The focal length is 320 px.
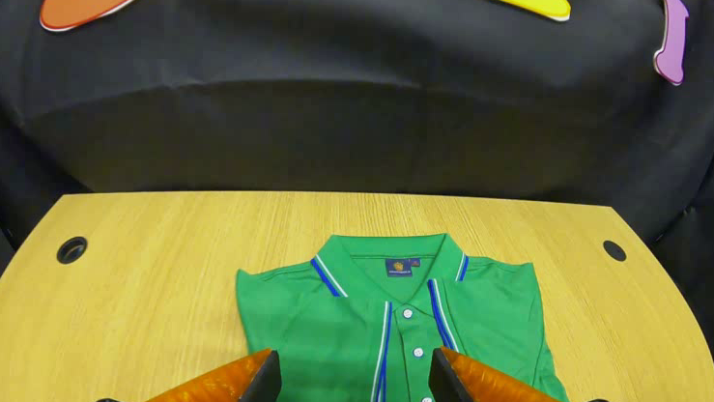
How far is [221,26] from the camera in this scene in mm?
272

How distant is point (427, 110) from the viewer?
36.5 centimetres

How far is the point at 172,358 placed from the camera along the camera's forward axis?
0.654 feet

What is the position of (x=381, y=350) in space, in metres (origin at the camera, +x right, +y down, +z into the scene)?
(0.020, 0.142, 0.231)

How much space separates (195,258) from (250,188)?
0.146 metres

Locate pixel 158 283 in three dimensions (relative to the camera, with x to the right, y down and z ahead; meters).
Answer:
(-0.212, 0.093, 0.269)

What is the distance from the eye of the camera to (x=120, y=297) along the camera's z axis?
24.4 cm

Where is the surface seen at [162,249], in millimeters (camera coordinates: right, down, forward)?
(-230, 59, 309)

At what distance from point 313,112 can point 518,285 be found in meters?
0.320

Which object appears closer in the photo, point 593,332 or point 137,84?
point 593,332

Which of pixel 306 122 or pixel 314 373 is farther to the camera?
pixel 306 122

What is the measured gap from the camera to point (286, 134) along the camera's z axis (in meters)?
0.370

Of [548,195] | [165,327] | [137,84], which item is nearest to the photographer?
[165,327]

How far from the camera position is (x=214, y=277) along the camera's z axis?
286mm

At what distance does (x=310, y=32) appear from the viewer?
293 mm

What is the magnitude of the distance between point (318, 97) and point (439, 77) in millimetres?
145

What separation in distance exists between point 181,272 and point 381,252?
0.222 m

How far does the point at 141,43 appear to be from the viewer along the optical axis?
25.6 centimetres

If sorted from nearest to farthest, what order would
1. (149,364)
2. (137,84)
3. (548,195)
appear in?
(149,364) < (137,84) < (548,195)

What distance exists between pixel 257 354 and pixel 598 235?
0.521 m

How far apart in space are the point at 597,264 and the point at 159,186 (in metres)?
0.644

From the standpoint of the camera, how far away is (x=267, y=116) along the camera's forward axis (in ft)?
1.153

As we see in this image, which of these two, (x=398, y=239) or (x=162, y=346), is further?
(x=398, y=239)
